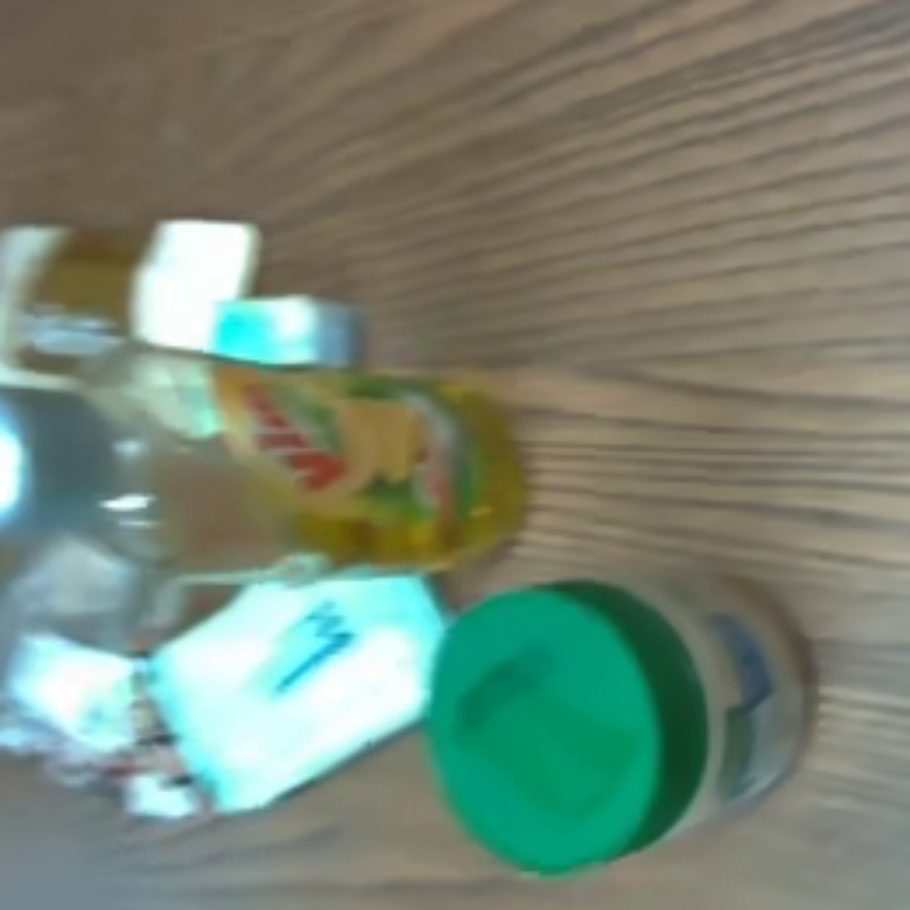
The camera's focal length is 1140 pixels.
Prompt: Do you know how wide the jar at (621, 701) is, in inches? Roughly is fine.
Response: Roughly 2in

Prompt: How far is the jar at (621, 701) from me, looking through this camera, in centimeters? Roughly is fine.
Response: Roughly 24cm

